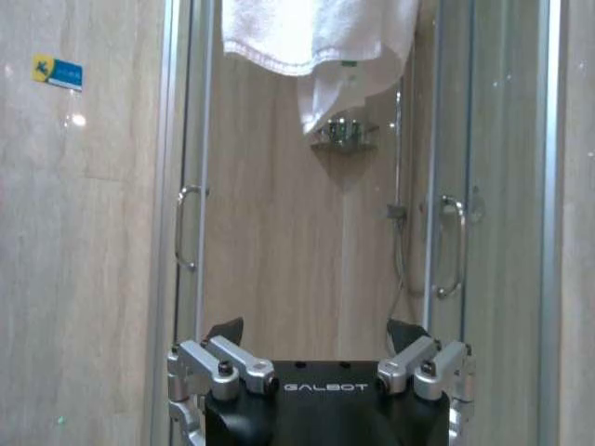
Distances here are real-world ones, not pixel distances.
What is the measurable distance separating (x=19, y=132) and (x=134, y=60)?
384 millimetres

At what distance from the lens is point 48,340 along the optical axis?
0.947 meters

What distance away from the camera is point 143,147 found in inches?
42.52

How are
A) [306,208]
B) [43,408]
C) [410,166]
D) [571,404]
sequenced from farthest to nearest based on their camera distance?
[306,208] → [410,166] → [43,408] → [571,404]

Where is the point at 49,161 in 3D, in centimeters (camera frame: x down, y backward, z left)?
(-16.0, -94.7, 79.6)

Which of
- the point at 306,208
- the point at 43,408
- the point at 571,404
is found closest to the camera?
the point at 571,404

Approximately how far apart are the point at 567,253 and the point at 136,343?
1.305 meters

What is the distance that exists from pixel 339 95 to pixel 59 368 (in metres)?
1.081

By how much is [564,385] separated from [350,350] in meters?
0.852

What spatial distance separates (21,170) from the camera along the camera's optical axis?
913 millimetres

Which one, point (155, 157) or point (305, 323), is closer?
point (155, 157)

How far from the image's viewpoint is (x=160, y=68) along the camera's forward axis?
111.0 cm

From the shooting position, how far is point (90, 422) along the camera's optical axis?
3.301 feet

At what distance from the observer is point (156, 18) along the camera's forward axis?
1104 mm

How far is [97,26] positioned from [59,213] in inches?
19.26

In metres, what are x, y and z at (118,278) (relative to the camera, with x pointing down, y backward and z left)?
(0.130, -1.043, 0.634)

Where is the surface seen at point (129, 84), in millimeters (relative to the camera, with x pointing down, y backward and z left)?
(-385, -1060, 606)

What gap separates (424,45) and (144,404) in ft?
4.798

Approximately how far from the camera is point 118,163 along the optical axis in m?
1.042

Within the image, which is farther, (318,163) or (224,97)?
(318,163)

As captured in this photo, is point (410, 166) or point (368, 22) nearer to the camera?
point (368, 22)

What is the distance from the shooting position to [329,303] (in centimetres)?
150.5

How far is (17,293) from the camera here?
0.908 metres
